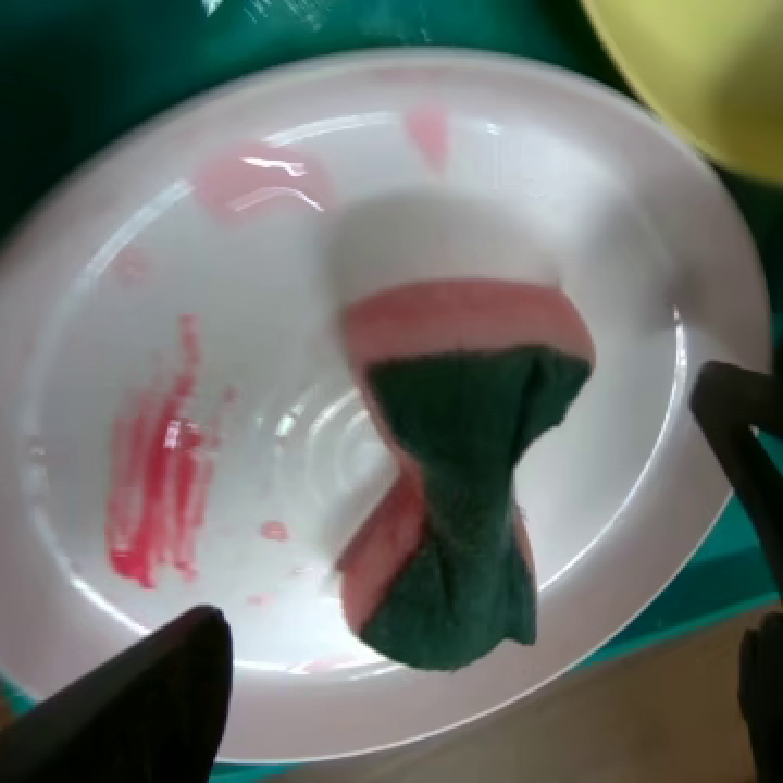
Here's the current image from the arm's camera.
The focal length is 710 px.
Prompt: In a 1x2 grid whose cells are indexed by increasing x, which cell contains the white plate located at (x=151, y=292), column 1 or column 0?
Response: column 0

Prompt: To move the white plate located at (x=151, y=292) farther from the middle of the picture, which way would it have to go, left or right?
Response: left

